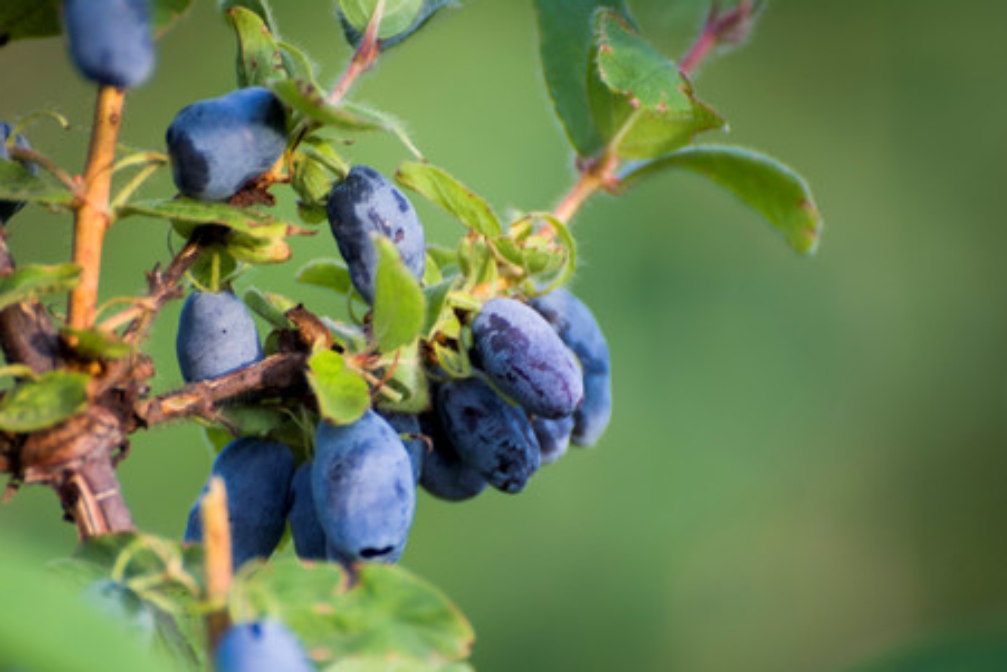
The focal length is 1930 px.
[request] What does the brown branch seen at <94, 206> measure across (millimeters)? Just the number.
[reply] 4
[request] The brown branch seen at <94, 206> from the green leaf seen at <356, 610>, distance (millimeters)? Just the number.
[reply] 63
